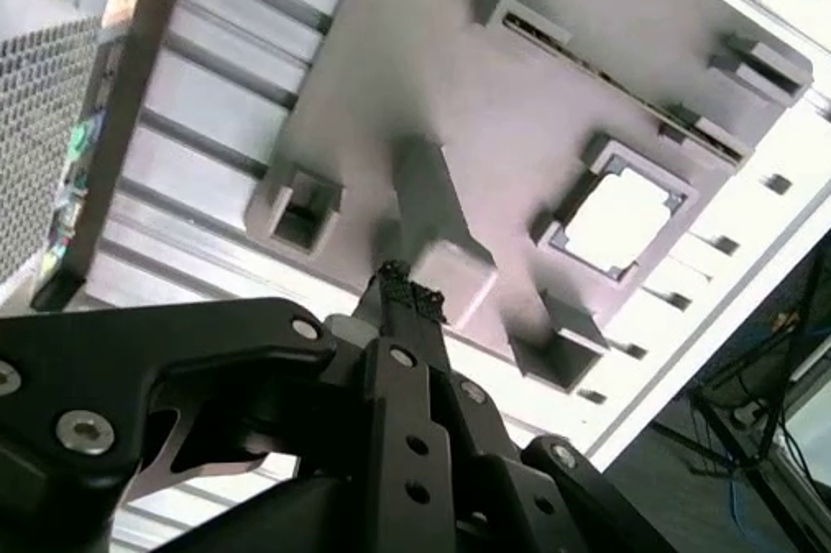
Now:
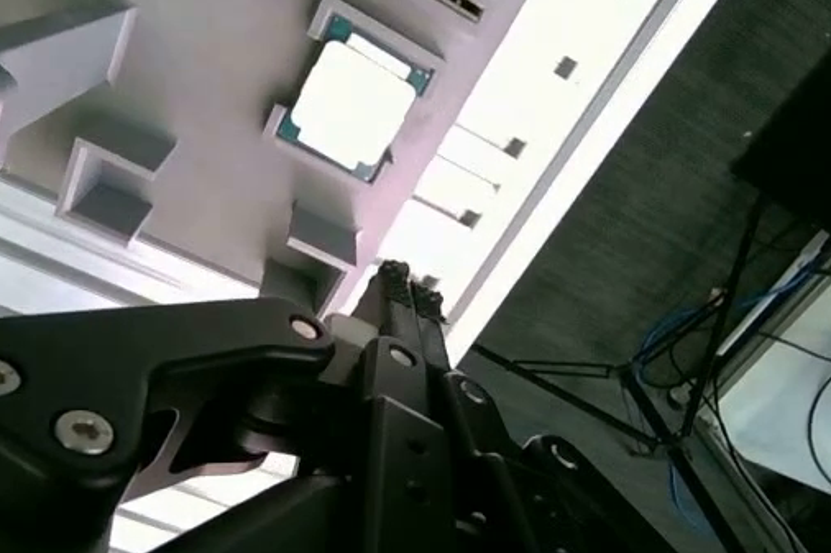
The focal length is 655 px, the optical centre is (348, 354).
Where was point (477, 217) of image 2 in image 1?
[687, 302]
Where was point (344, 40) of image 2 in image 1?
[618, 173]
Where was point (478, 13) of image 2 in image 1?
[738, 159]
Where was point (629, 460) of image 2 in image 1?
[691, 477]
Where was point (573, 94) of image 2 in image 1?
[785, 208]
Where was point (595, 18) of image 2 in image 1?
[813, 151]
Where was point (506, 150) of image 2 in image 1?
[721, 248]
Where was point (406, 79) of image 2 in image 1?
[664, 203]
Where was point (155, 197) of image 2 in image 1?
hidden
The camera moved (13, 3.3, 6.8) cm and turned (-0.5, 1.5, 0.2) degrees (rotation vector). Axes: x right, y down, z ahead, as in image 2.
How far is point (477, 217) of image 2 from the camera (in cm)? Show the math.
Match in image 1: (687, 302)
Lens distortion: small
Without the rotation = (687, 302) rotated by (0.5, -1.5, -0.2) degrees = (666, 296)
Parallax in x = 666 - 477 = 189 px
Pixels from centre = 666 - 348 = 318 px
Depth = (focal length * move right - pixels from centre * move ahead) / parallax = (655 * 13 - 318 * 6.8) / 189 = (8515 - 2162.4) / 189 = 6352.6 / 189 = 33.6 cm
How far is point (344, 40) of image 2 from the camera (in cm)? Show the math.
Match in image 1: (618, 173)
Lens distortion: small
Without the rotation = (618, 173) rotated by (0.5, -1.5, -0.2) degrees = (598, 168)
Parallax in x = 598 - 344 = 254 px
Pixels from centre = 598 - 348 = 250 px
Depth = (focal length * move right - pixels from centre * move ahead) / parallax = (655 * 13 - 250 * 6.8) / 254 = (8515 - 1700) / 254 = 6815 / 254 = 26.8 cm
